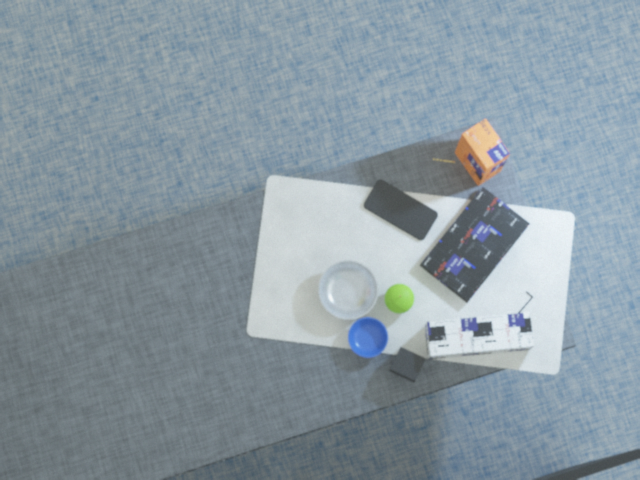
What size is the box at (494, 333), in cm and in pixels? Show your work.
Actual size ≈ 22.4 cm
Edges: (426, 340), (531, 330)
Size in the image = √((531 - 426)² + (340 - 330)²) = 105 px
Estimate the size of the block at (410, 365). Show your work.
Actual size ≈ 5.5 cm
Edges: (395, 359), (419, 370)
Size in the image = √((419 - 395)² + (370 - 359)²) = 26 px
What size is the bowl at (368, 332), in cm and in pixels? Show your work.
Actual size ≈ 8.3 cm
Edges: (368, 317), (368, 356)
Size in the image = 356 - 317 = 39 px
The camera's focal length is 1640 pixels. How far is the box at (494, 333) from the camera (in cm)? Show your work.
Distance = focal length · actual size / size in the image = 1640 · 22.4 / 105 = 349.9 cm
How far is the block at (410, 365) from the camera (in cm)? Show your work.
Distance = focal length · actual size / size in the image = 1640 · 5.5 / 26 = 346.9 cm
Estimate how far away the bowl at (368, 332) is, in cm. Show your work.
Distance = focal length · actual size / size in the image = 1640 · 8.3 / 39 = 349.0 cm
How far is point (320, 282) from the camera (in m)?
3.505
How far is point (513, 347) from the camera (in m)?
3.447
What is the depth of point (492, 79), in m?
4.254
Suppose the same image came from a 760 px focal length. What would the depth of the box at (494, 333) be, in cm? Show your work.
Distance = focal length · actual size / size in the image = 760 · 22.4 / 105 = 162.1 cm
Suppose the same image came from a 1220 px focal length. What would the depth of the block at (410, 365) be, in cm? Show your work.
Distance = focal length · actual size / size in the image = 1220 · 5.5 / 26 = 258.1 cm
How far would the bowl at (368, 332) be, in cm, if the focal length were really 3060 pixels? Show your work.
Distance = focal length · actual size / size in the image = 3060 · 8.3 / 39 = 651.2 cm
